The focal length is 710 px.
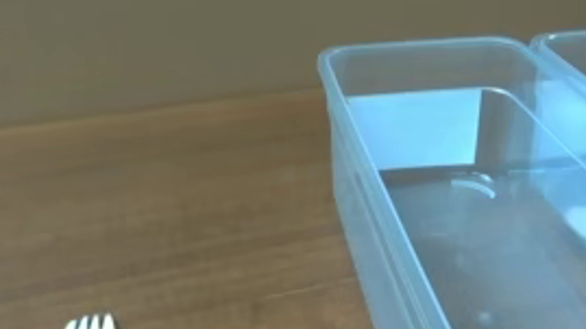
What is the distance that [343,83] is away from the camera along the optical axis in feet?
1.487

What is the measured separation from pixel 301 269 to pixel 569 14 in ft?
1.409

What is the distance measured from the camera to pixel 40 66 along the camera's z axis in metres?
0.579

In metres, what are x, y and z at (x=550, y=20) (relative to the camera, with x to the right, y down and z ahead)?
(0.244, -0.137, 0.684)

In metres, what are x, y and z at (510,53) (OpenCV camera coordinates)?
(0.137, -0.070, 0.453)

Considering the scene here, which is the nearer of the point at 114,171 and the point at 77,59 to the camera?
the point at 114,171

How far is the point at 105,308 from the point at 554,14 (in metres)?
0.512

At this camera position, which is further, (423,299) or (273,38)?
(273,38)

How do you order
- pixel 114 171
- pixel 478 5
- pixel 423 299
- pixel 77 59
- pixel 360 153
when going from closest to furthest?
pixel 423 299
pixel 360 153
pixel 114 171
pixel 77 59
pixel 478 5

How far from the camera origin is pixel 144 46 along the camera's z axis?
1.948 ft

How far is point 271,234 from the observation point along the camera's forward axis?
0.446 m

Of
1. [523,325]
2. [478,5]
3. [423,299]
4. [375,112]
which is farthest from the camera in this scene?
[478,5]

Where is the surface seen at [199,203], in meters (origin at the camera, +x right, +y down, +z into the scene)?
(-0.064, 0.027, 0.480)

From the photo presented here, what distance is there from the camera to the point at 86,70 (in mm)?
591

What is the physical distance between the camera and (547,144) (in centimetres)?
44.4

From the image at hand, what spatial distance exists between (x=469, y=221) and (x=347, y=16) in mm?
252

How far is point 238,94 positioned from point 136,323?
0.305 metres

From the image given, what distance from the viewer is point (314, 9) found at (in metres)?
0.617

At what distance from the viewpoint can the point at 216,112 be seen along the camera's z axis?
23.99 inches

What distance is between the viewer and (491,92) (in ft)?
1.538

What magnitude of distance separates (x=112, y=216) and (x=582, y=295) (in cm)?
29.1

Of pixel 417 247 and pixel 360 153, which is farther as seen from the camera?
pixel 417 247

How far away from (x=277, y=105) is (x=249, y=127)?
0.049 m
